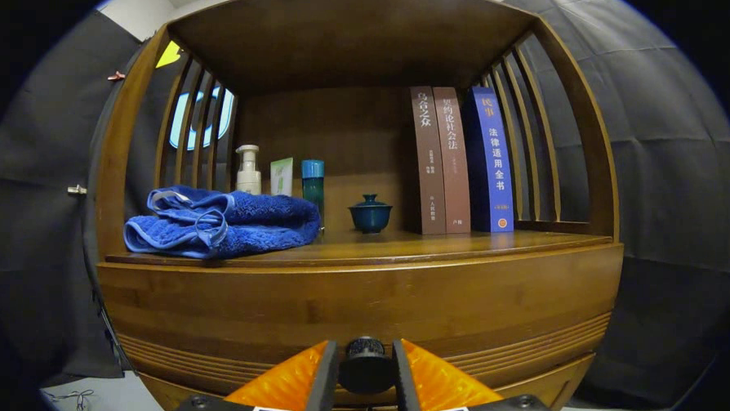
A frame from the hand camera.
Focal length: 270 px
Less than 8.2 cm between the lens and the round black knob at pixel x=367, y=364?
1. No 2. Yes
1.
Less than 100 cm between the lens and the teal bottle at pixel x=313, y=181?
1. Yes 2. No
1.
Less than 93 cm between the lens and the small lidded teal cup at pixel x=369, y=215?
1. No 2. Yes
2.
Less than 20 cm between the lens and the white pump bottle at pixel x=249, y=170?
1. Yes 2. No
2.
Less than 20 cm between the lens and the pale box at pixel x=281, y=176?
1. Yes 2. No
2.
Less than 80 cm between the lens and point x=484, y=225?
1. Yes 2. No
1.
